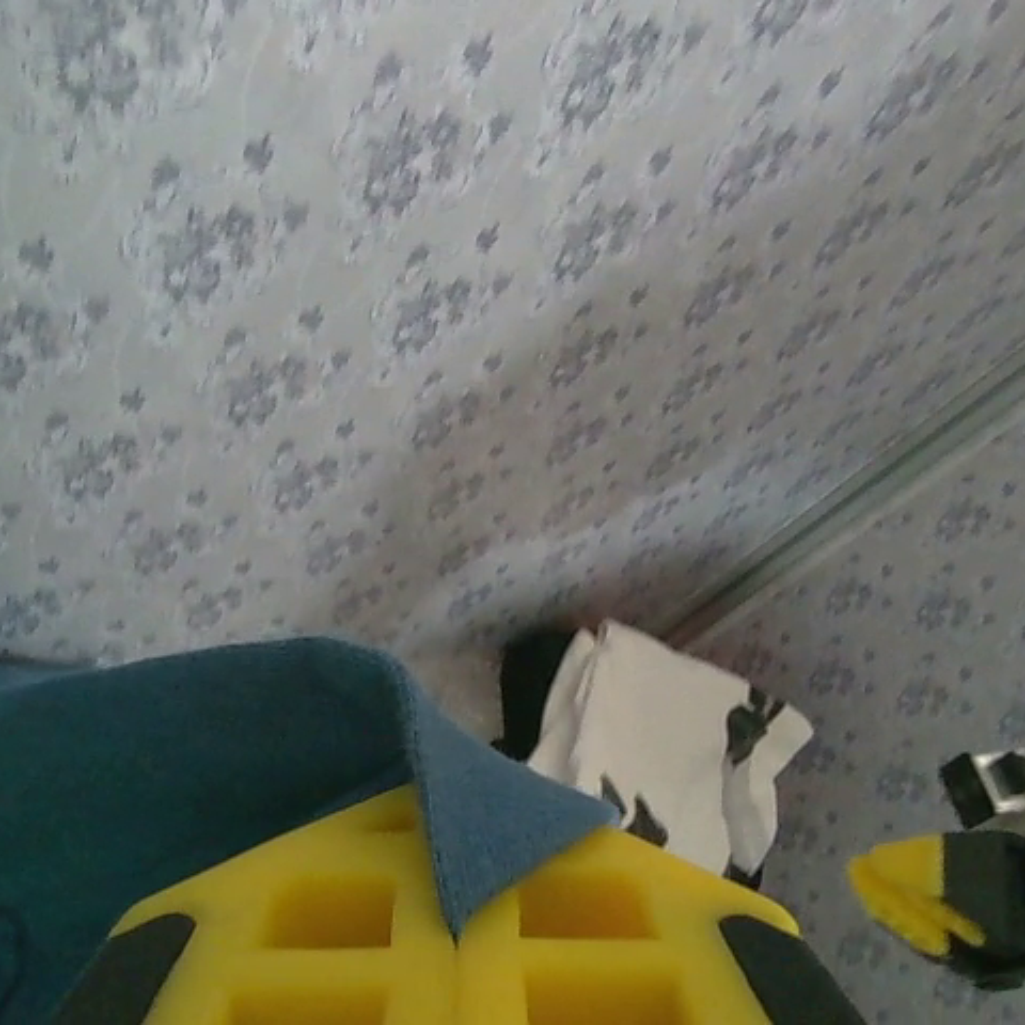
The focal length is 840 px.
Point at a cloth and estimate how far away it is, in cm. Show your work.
Position in the image: (637, 724)
Edge pixels: (504, 672), (776, 797)
Size in the image = sqrt((776 - 504)**2 + (797 - 672)**2) = 299 px
Physical size ~ 27.3 cm
Distance = focal length * physical size / size in the image = 840 * 27.3 / 299 = 76.7 cm
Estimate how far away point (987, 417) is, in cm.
75.3
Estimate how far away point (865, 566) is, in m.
0.837
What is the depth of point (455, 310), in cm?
40.6
